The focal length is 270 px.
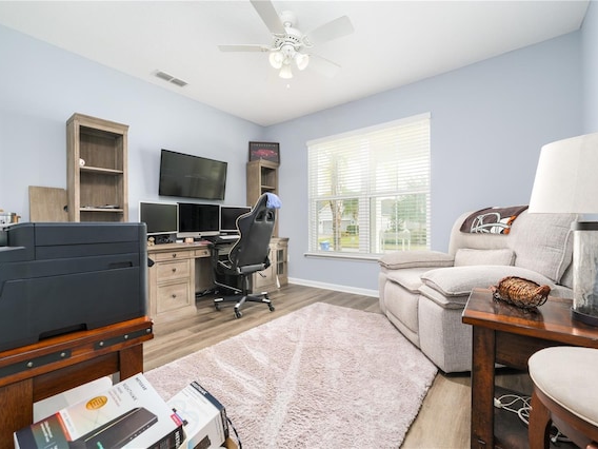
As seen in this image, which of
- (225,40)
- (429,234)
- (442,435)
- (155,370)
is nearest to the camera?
(442,435)

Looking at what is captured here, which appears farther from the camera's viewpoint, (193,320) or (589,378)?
(193,320)

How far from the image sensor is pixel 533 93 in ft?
8.55

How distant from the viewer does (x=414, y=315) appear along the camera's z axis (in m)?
2.04

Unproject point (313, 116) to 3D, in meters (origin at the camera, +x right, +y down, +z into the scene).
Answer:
(0.22, -1.67, 4.23)

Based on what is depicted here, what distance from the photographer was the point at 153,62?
290 centimetres

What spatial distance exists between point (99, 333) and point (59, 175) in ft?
9.14

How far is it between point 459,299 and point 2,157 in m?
3.71

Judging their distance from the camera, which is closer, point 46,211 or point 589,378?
point 589,378

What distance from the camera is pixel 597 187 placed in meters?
0.83

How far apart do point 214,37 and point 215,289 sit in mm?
2994

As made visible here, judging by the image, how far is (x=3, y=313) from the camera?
0.54 metres

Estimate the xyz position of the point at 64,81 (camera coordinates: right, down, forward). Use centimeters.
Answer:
(-229, -139, 267)

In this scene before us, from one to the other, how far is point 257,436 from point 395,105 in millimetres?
3592

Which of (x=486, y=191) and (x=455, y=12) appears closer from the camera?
(x=455, y=12)

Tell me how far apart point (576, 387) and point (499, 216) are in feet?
6.68

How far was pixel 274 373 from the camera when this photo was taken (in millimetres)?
1718

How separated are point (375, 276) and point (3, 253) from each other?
350 centimetres

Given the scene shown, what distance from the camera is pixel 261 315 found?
9.35 ft

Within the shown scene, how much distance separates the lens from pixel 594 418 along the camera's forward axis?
0.56m

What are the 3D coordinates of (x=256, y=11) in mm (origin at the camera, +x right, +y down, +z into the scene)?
(-314, -1570, 2009)

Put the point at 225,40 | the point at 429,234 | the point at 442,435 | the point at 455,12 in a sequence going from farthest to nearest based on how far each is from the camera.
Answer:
the point at 429,234 → the point at 225,40 → the point at 455,12 → the point at 442,435

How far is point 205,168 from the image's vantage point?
3782 millimetres
